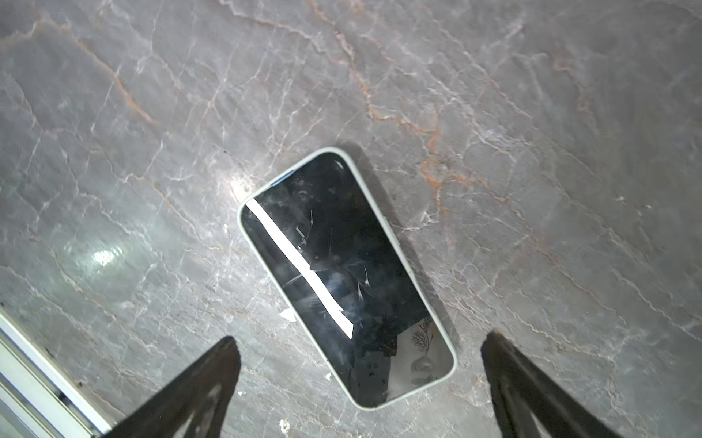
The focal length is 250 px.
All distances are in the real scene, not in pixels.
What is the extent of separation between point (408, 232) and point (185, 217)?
14.0 centimetres

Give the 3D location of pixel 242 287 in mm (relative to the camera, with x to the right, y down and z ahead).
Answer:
(-77, 48, 163)

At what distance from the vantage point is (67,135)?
15.2 cm

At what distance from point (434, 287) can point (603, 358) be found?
4.51 inches

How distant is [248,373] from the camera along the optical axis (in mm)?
174

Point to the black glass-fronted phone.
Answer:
(342, 276)

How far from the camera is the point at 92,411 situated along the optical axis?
0.19 meters

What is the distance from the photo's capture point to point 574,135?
13.4cm

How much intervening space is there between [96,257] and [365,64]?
8.24 inches

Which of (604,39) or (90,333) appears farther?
(90,333)

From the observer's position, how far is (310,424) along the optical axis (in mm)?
178

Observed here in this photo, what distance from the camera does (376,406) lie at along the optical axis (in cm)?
17.1

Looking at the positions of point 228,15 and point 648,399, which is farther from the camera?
point 648,399

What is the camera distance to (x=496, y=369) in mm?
87

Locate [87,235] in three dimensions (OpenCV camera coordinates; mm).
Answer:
(-180, 16, 163)

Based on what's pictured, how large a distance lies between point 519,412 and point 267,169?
15.1 centimetres

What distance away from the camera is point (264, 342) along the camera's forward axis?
16.9cm

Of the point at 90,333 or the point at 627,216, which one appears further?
the point at 90,333
